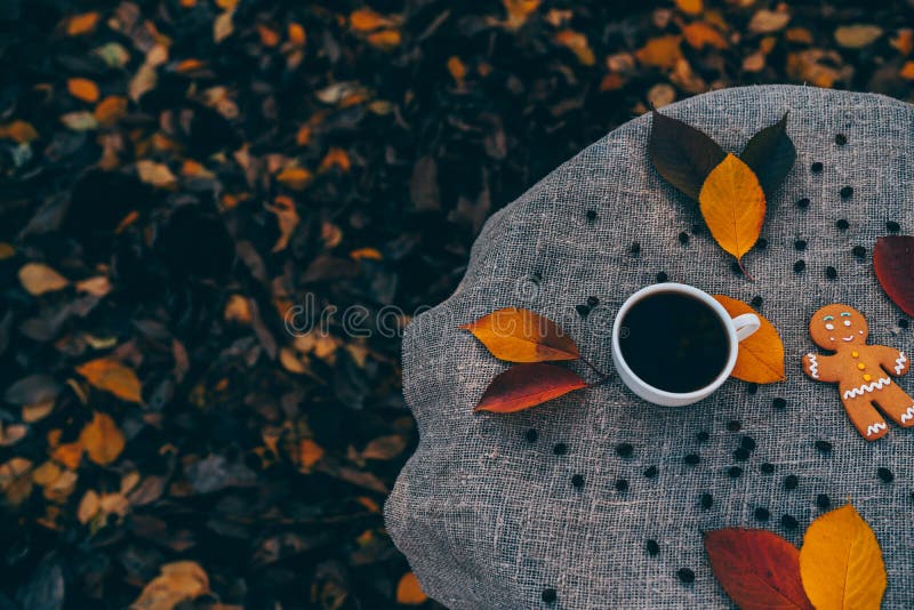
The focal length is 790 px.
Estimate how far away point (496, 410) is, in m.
0.550
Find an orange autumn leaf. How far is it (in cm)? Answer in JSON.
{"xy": [732, 206], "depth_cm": 57.1}
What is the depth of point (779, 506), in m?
0.533
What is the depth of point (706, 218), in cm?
57.6
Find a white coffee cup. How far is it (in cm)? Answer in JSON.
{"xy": [728, 323], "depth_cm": 51.5}
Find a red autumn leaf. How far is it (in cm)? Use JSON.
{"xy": [528, 387], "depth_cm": 54.4}
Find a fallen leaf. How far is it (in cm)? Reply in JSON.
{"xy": [522, 336], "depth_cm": 55.9}
